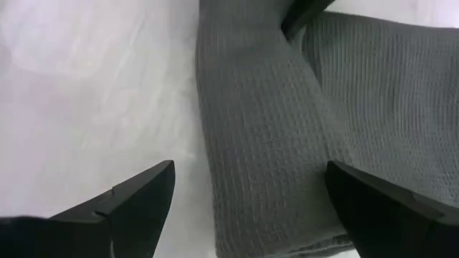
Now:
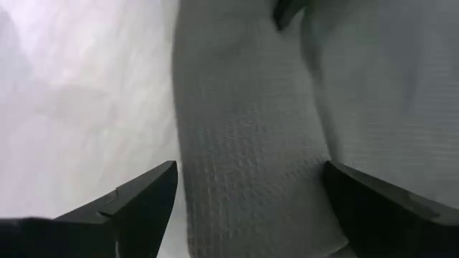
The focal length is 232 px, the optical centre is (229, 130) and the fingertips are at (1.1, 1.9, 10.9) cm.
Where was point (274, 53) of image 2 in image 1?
[286, 62]
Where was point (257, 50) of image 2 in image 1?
[269, 57]
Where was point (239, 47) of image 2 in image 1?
[254, 55]
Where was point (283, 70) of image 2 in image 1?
[294, 76]
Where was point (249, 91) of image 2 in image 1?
[264, 94]
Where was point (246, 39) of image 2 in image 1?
[261, 48]
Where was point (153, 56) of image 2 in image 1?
[170, 57]
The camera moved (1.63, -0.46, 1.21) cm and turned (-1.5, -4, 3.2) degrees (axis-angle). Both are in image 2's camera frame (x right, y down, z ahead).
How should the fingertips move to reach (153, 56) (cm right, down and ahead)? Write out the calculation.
Same point in image 1: (170, 57)
Lens distortion: small
Corrected for the turn = (170, 57) rotated by (1.5, 4, -3.2) degrees = (182, 54)
Parallax in x = 182 − 153 = 29 px
Pixels from centre = 182 − 229 = -47 px
Depth = (focal length × move right − pixels from centre × move ahead) ÷ parallax = (232 × 1.63 − (-47) × 1.21) ÷ 29 = (378.16 − (-56.87)) ÷ 29 = 435.03 ÷ 29 = 15.0 cm
Right of the camera = (x − centre x) × depth ÷ focal length = (153 − 229) × 15.0 ÷ 232 = -4.9 cm
Down from the camera = (y − centre y) × depth ÷ focal length = (56 − 130) × 15.0 ÷ 232 = -4.8 cm
Offset = (right, down, depth) − fingertips = (-4.9, -4.8, 15.0) − (1.1, 1.9, 10.9) = (-6.0, -6.7, 4.1) cm
If I closed now, would that point be between the fingertips? no
